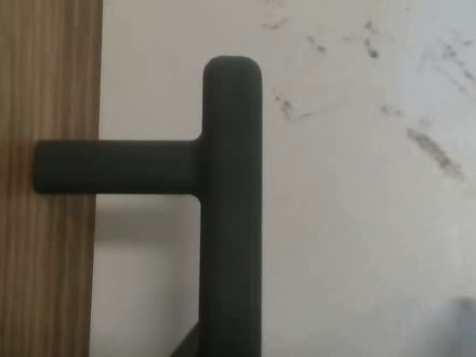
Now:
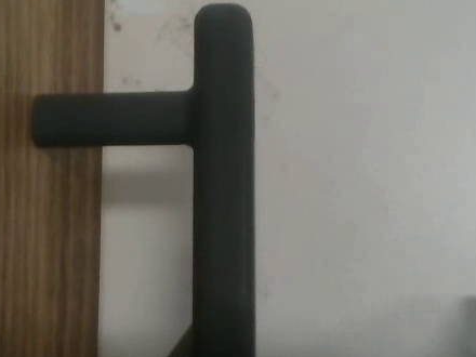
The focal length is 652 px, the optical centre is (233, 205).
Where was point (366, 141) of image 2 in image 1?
out of view
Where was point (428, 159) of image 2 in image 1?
out of view
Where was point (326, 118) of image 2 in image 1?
out of view
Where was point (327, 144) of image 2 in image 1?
out of view
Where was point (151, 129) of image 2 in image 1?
moved
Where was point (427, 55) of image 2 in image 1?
out of view
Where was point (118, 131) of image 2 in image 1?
moved
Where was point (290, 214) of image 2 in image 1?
out of view
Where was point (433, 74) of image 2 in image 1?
out of view
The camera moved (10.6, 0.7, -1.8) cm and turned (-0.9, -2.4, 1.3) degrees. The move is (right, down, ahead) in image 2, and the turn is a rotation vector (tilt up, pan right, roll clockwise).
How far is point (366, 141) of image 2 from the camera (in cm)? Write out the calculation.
Match in image 1: out of view, so can't triangulate
Depth by eye ≈ 22.4 cm
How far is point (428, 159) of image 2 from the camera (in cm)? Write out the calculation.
Match in image 1: out of view, so can't triangulate
Depth by eye ≈ 22.0 cm
